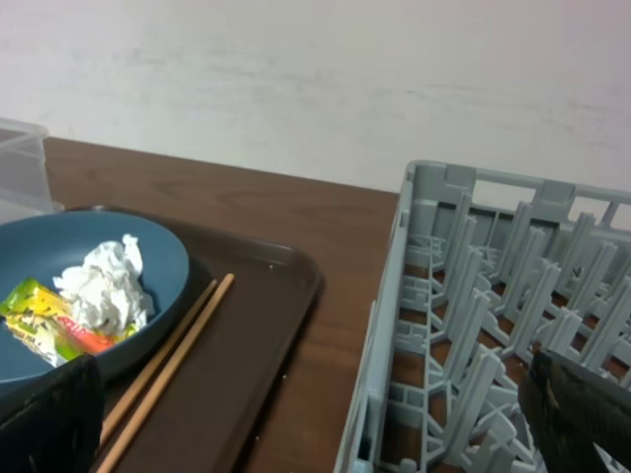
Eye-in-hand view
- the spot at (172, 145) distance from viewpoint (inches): 25.7
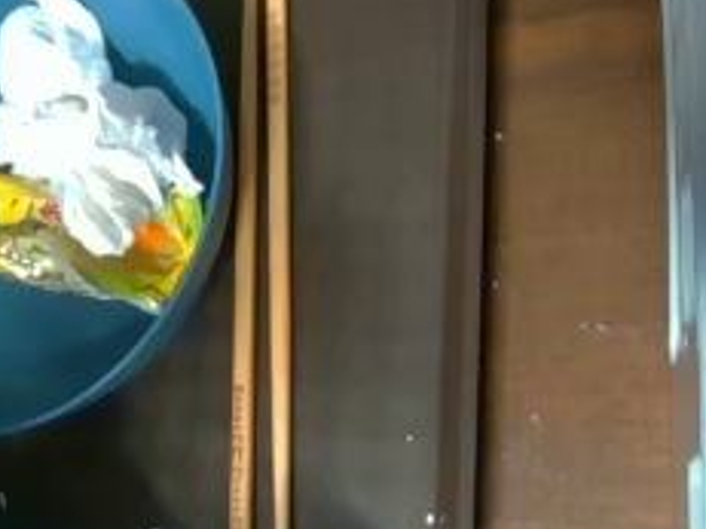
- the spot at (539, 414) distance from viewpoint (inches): 13.3
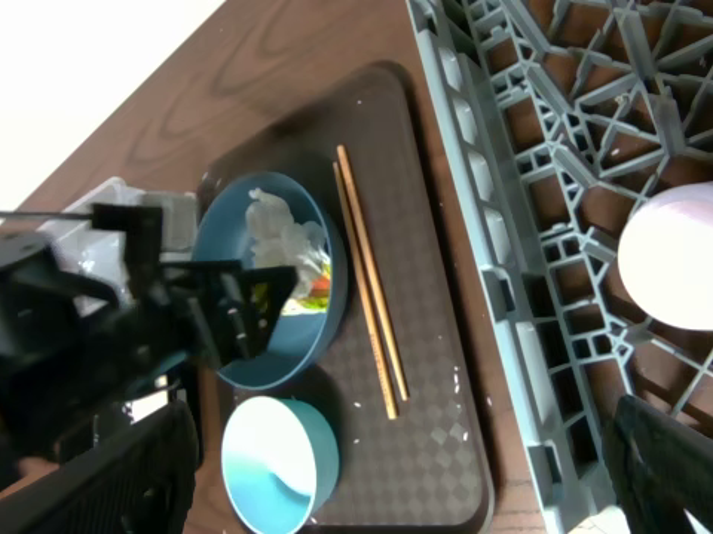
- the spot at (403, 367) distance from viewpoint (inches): 15.8
